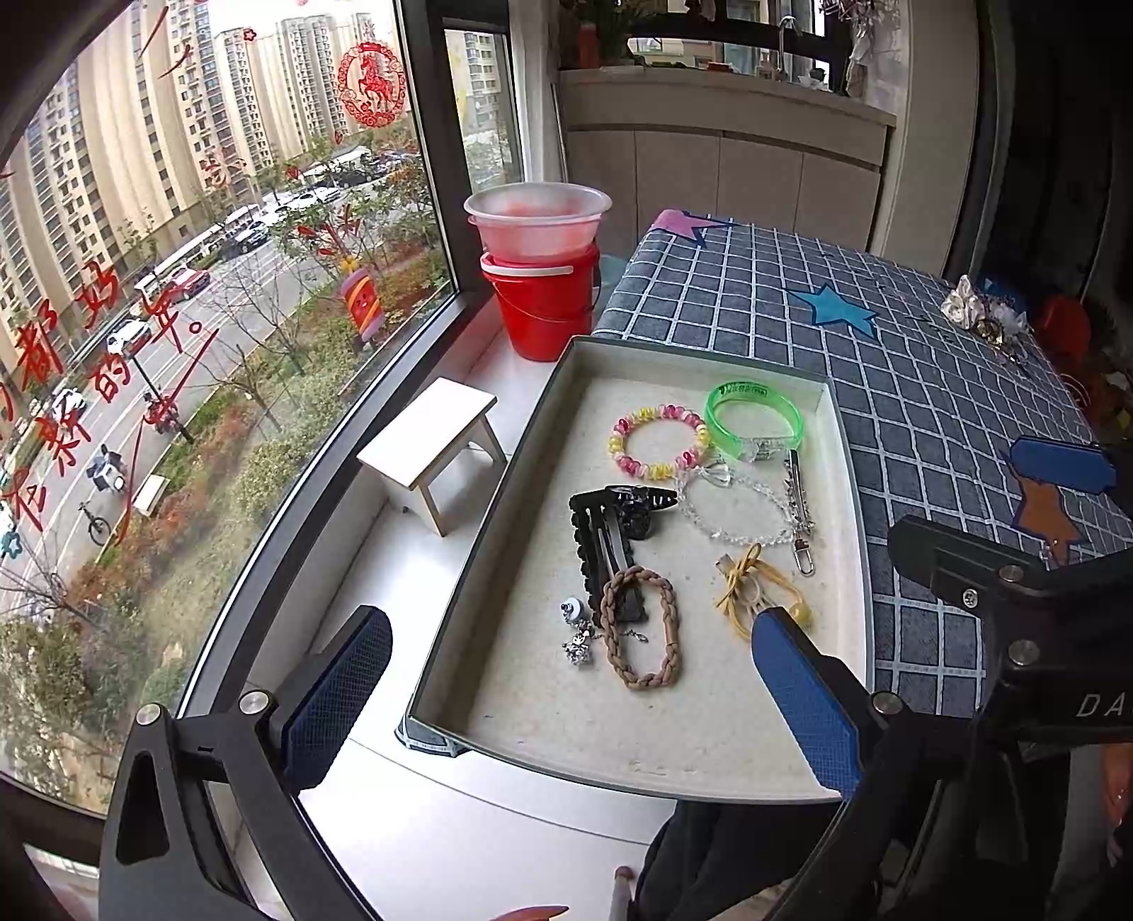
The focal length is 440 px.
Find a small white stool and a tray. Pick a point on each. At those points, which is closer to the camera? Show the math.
Small white stool: pixel (446, 417), depth ≈ 87.7 cm
Tray: pixel (497, 686), depth ≈ 20.1 cm
Depths: 20.1 < 87.7
Answer: tray
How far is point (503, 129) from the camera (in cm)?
111.6
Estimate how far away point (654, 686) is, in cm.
19.4
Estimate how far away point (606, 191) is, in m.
1.301
